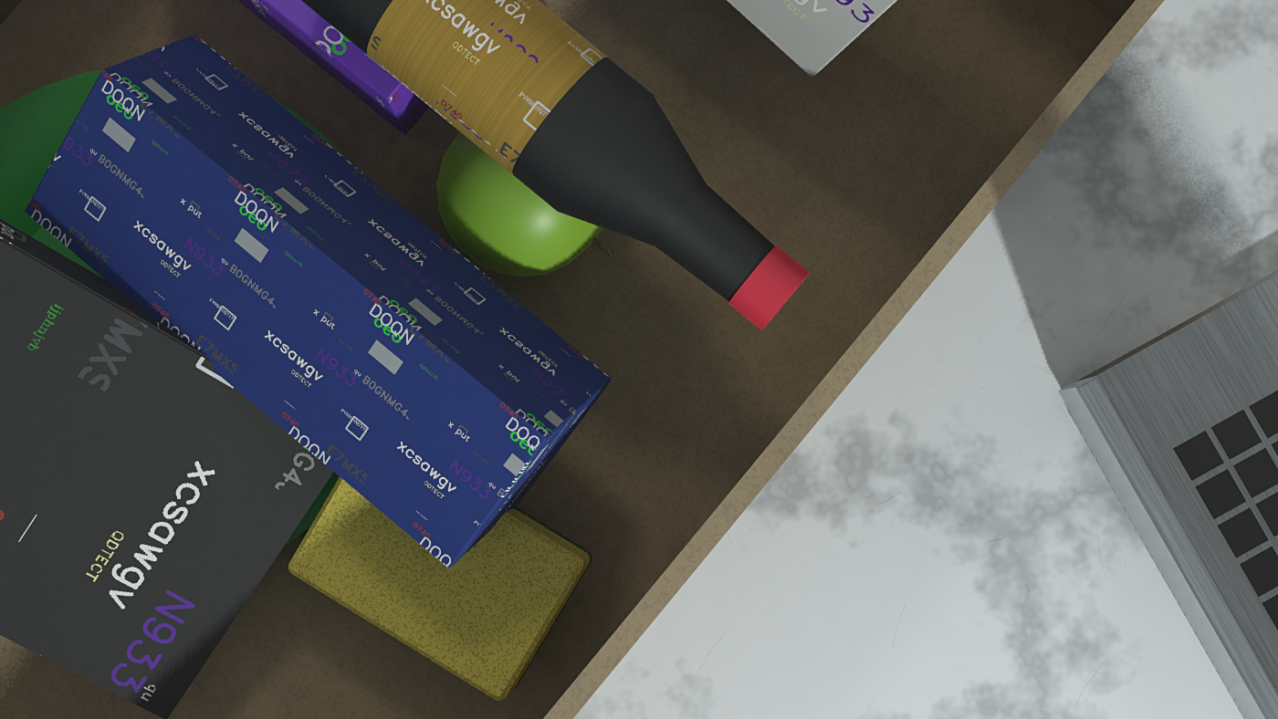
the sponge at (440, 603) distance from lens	37.9 inches
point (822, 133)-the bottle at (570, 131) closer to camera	the bottle at (570, 131)
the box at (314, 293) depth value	35.7 inches
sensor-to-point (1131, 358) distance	39.8 inches
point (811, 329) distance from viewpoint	40.2 inches
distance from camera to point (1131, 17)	36.0 inches
